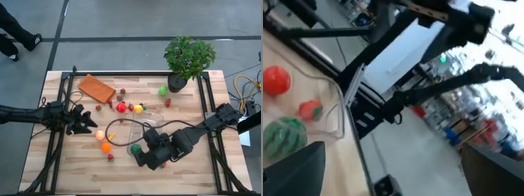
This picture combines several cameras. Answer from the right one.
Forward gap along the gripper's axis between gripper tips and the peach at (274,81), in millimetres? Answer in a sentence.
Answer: The peach at (274,81) lies ahead of the gripper tips, along the gripper axis, by 351 millimetres.
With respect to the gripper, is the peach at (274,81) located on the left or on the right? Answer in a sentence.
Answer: Aligning the TCP with the peach at (274,81) requires a shift to the left.
